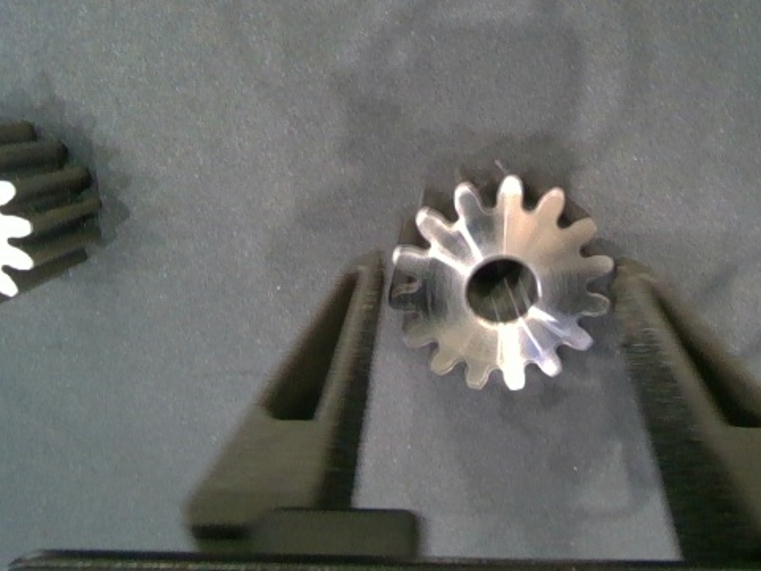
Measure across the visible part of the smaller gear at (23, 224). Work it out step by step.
Physical size ≈ 4.2 cm
Edge pixels: (23, 122), (23, 289)
Size in the image = 289 − 122 = 167 px
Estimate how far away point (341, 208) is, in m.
0.14
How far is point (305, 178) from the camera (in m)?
0.14
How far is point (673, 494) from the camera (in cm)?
8.6
